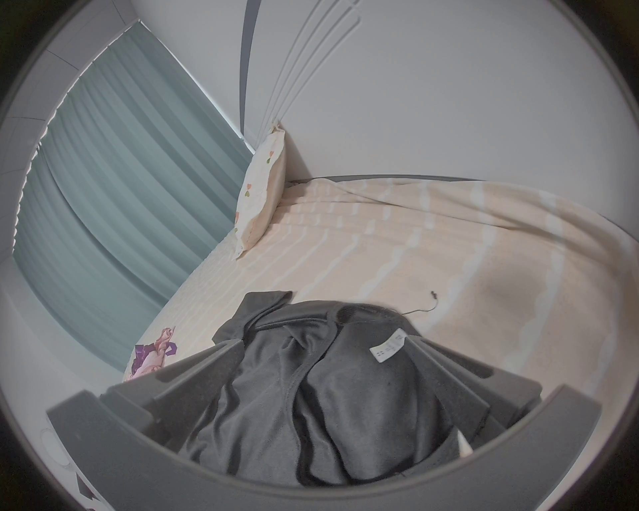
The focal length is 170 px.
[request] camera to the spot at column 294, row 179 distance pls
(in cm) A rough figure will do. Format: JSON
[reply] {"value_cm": 73}
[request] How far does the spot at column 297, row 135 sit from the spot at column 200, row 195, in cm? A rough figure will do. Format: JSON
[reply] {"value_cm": 121}
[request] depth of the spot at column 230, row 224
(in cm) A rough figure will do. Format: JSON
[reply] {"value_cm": 140}
